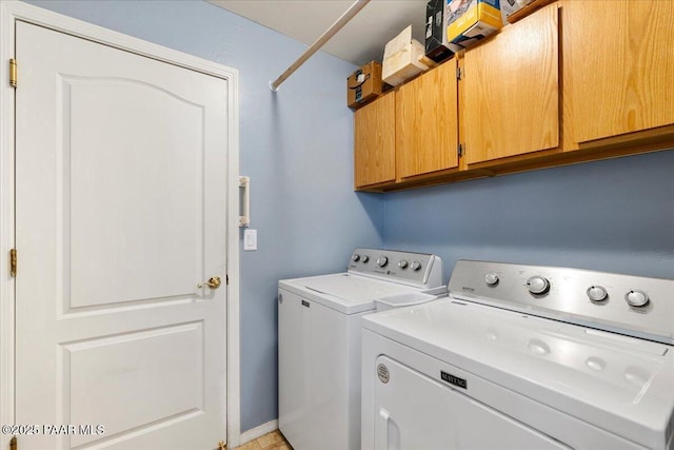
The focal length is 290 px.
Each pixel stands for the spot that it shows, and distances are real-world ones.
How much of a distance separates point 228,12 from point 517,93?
1.64m

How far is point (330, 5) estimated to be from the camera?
1634mm

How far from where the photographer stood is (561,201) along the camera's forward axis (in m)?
1.40

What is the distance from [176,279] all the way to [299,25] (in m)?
1.68

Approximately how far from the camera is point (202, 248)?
1.62m

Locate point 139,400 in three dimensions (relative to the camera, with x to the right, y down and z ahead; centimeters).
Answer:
(-98, 87, 144)

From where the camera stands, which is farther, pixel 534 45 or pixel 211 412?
pixel 211 412

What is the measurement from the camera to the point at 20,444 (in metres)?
1.20

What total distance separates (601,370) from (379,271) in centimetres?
122

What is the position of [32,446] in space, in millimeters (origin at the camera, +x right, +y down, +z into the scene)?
(-1286, 933, 1223)

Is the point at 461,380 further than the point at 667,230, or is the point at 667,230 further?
the point at 667,230

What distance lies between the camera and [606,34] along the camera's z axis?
1.01m

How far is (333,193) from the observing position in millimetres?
2139

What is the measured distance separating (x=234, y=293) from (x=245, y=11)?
5.43 ft

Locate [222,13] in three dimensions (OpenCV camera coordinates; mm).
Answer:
(-664, -1230, 1685)

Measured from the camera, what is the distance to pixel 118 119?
4.56ft

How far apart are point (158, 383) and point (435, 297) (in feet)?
4.84

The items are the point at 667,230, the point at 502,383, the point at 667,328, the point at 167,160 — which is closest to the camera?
the point at 502,383

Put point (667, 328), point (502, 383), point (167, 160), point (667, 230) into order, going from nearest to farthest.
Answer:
point (502, 383) < point (667, 328) < point (667, 230) < point (167, 160)

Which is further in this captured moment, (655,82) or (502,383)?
(655,82)

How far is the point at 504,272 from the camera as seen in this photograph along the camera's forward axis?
1.27 metres

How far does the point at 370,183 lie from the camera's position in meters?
2.08

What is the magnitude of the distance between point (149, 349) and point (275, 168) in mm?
1211
